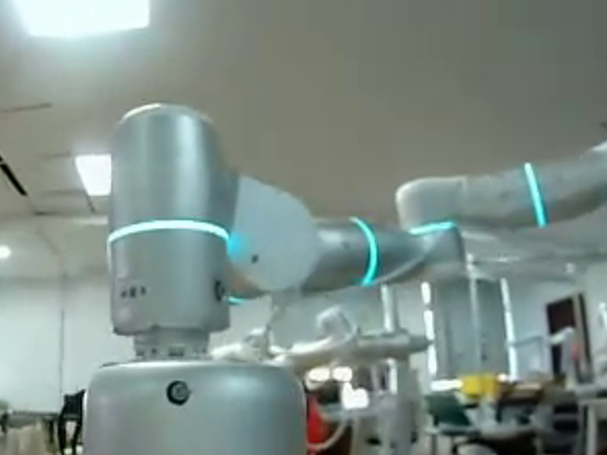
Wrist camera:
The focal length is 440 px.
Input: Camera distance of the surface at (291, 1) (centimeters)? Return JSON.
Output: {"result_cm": 190}
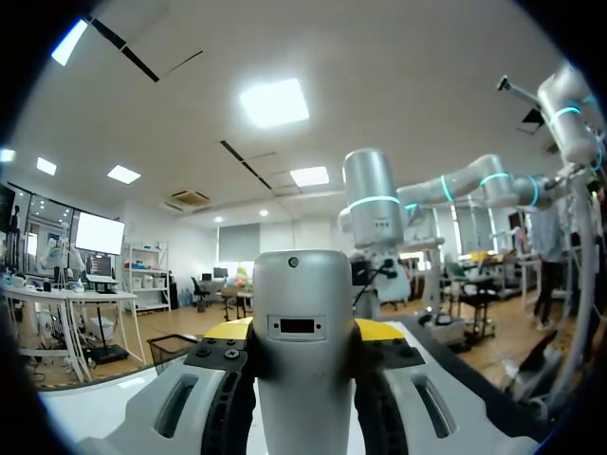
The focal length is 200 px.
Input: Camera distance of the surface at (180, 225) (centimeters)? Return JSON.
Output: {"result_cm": 476}
